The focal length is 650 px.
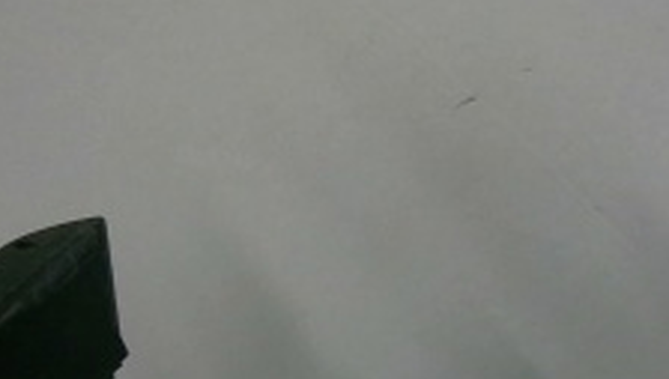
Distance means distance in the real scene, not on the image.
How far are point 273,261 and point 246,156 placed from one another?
1.17 inches

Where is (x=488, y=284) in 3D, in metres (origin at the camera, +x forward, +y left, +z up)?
(0.142, -0.034, -0.021)

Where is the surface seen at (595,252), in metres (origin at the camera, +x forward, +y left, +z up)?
(0.143, -0.059, -0.014)

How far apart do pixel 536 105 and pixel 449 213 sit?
0.038 m

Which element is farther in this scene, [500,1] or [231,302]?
[500,1]

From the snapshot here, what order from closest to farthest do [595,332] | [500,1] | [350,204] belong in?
[595,332]
[350,204]
[500,1]

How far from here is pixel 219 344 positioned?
0.472ft

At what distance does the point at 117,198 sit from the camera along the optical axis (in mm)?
165

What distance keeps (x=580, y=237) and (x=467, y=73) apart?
5.3 centimetres

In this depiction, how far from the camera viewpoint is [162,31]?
0.189m

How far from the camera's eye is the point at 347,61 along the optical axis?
0.176 metres

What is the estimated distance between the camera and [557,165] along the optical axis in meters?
0.154

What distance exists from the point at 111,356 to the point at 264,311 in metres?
0.060

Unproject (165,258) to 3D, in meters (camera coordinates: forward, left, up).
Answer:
(0.156, 0.039, -0.016)

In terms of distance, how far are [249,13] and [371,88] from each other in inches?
1.77

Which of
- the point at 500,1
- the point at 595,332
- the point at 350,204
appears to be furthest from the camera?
the point at 500,1

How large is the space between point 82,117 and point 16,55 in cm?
3.3

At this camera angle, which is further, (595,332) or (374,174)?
(374,174)

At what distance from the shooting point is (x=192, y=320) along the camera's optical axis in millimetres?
147

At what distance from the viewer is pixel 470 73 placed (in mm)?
170

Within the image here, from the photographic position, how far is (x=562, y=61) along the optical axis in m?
0.168

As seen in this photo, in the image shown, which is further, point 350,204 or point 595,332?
point 350,204

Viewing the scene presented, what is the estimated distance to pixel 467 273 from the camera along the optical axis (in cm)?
14.4
